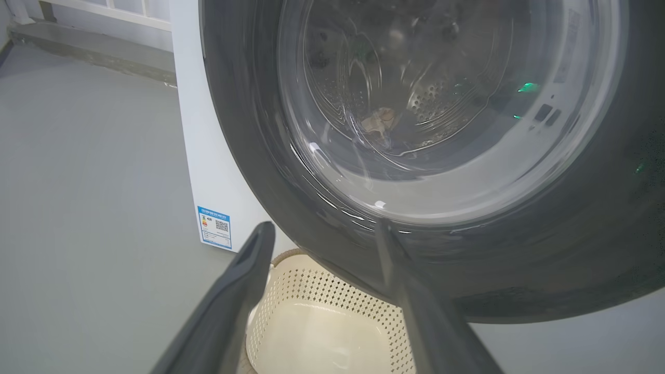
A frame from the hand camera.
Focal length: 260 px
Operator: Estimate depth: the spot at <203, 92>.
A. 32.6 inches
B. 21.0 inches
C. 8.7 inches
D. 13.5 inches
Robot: D
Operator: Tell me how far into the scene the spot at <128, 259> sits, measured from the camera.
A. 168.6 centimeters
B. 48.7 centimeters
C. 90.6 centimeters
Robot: B
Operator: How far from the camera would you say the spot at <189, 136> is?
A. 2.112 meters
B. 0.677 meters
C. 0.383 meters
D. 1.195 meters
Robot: C
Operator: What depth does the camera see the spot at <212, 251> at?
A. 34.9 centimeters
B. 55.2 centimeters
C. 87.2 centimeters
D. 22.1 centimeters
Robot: B
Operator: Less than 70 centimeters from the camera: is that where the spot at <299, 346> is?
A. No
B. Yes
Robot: B
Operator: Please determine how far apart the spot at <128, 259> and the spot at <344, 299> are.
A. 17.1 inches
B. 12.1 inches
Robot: A
